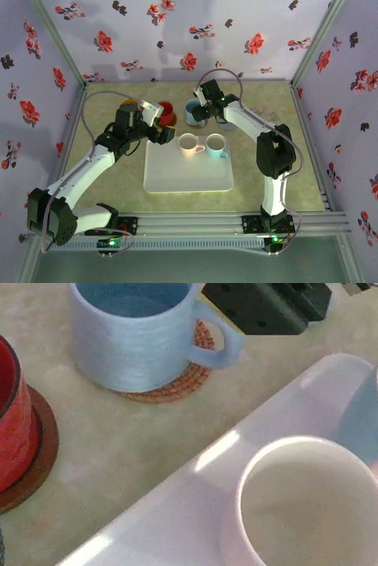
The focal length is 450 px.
the pale pink cup @ (312,516) alignment move from the gripper axis: 63 mm right; 152 mm down.
the pale pink cup @ (312,516) approach-axis distance ahead of gripper: 137 mm.
fingertip-to-dark brown coaster @ (41,448) distance: 251 mm.
